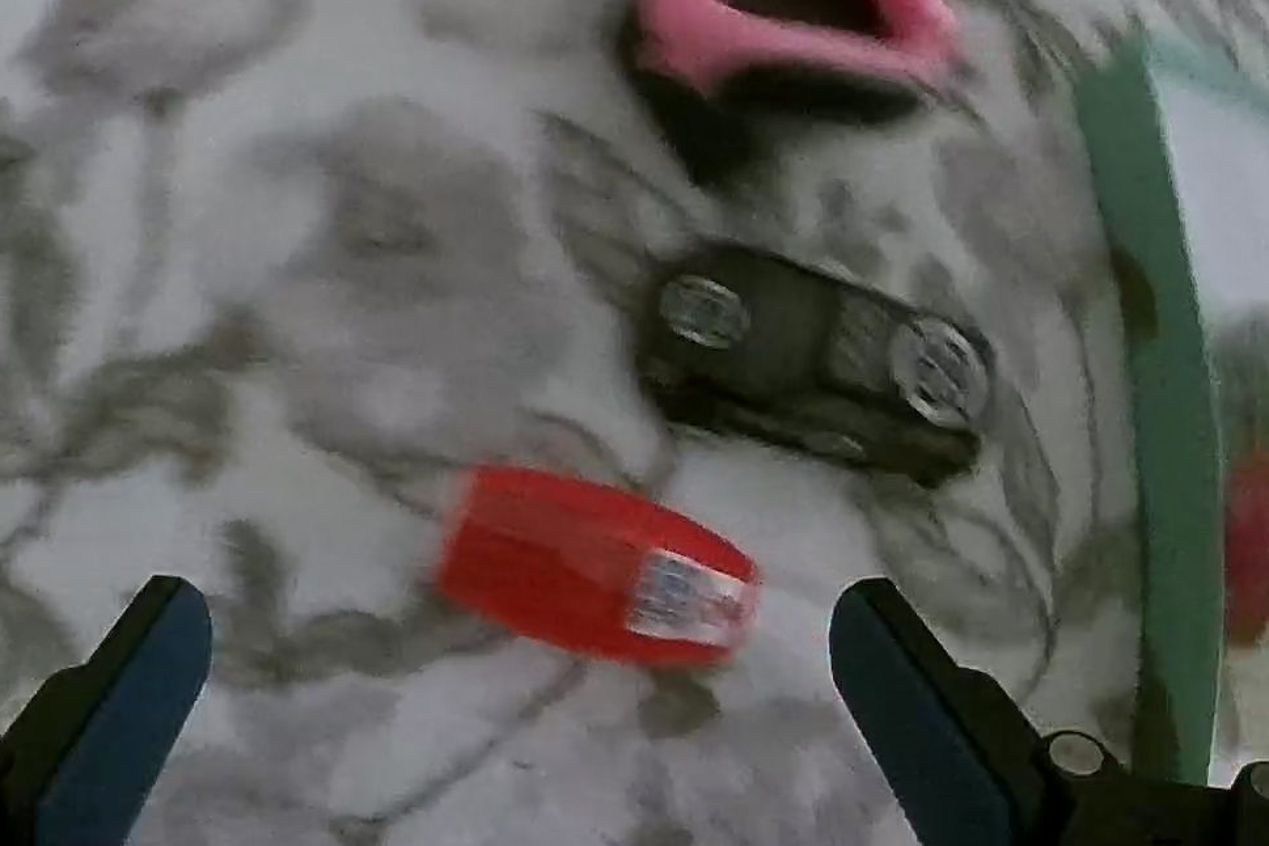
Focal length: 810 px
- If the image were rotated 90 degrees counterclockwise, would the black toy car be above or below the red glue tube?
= above
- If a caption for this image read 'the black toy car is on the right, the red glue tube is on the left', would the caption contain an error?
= no
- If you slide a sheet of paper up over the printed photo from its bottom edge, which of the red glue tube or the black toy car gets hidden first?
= the red glue tube
